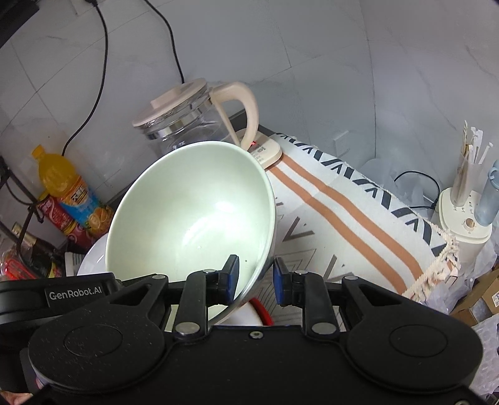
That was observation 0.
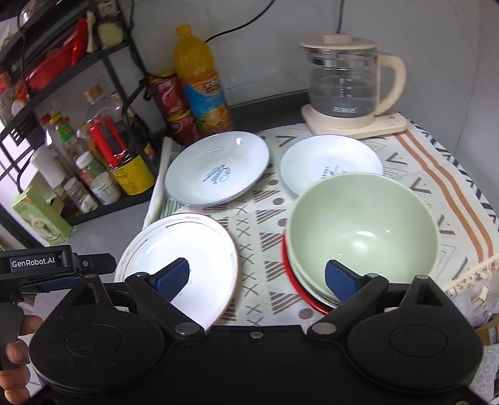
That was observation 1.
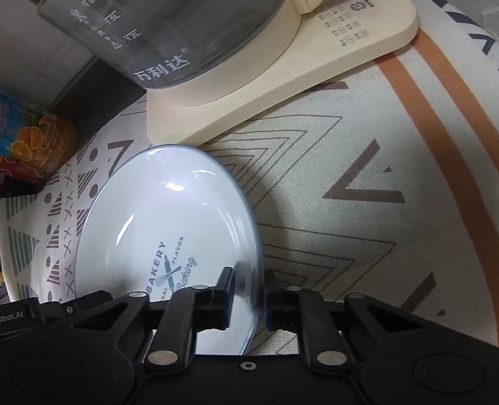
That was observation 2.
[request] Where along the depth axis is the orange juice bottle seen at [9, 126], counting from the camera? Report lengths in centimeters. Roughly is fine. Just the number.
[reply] 25
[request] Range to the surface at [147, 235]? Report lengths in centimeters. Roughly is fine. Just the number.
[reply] 19
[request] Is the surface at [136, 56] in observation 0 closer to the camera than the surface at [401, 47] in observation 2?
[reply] no
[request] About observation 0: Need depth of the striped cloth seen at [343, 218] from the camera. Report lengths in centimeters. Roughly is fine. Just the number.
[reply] 32
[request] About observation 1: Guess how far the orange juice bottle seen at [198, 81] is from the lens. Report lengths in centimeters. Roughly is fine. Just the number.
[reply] 40
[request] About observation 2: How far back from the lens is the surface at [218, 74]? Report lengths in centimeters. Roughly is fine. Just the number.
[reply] 16
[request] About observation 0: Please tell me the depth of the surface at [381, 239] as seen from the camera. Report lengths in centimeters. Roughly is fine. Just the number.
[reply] 28
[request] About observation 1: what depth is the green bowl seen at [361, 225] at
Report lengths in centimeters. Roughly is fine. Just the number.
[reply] 26
